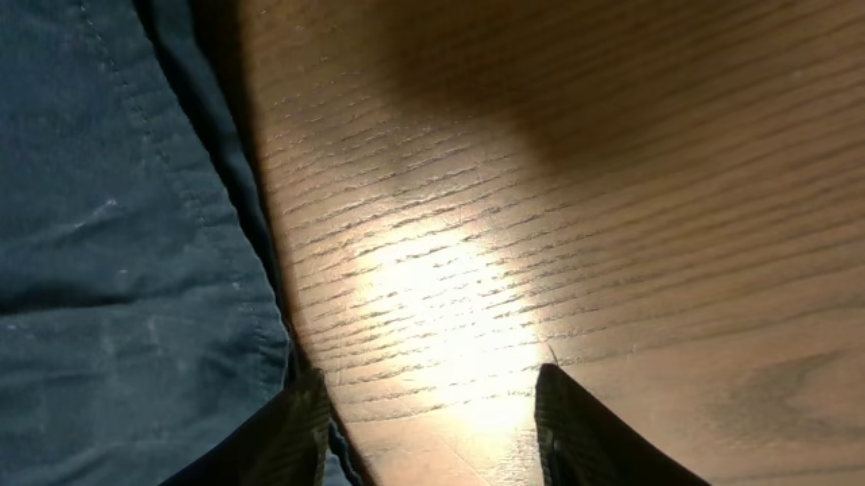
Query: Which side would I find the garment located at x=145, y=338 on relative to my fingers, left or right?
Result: left
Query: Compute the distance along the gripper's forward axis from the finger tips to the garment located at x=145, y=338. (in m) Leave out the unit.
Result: 0.061
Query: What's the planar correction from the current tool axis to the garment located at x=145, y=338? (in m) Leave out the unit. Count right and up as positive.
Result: [-0.107, -0.030]
